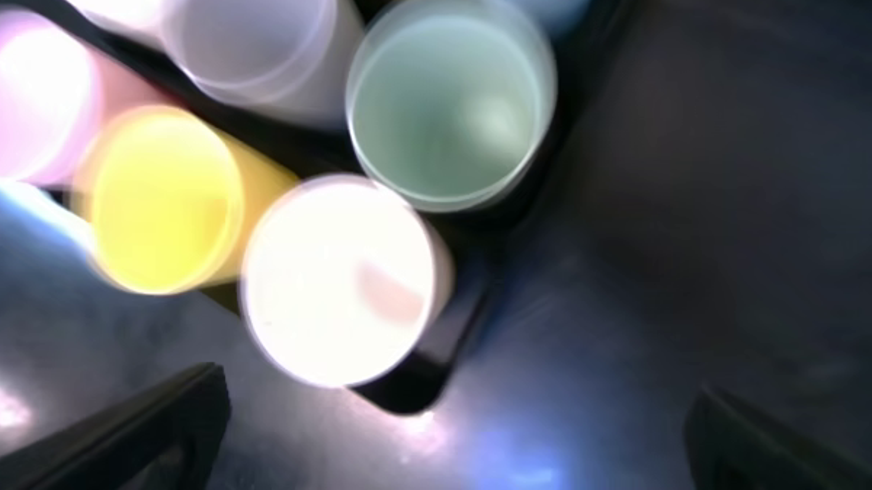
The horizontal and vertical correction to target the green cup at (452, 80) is 0.5 centimetres to the left and 3.4 centimetres up.
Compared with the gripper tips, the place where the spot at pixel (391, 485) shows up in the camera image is lower.
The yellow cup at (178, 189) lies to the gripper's left.
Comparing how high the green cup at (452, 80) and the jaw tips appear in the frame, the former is higher.
